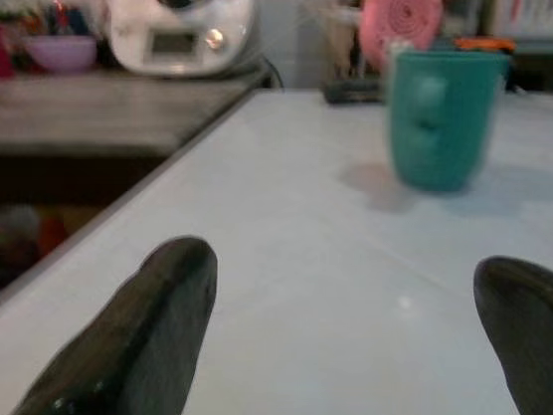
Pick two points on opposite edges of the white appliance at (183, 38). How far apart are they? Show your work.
Real size ≈ 30.1 cm
Endpoints: (109, 38), (256, 38)
Apparent size = 256 − 109 = 147 px
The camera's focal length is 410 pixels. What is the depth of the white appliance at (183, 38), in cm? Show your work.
Depth = focal length × real size / apparent size = 410 × 30.1 / 147 = 84.0 cm
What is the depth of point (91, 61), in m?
0.90
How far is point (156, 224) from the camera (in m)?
0.29
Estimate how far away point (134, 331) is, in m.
0.06
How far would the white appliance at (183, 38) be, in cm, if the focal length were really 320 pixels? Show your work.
Depth = focal length × real size / apparent size = 320 × 30.1 / 147 = 65.5 cm
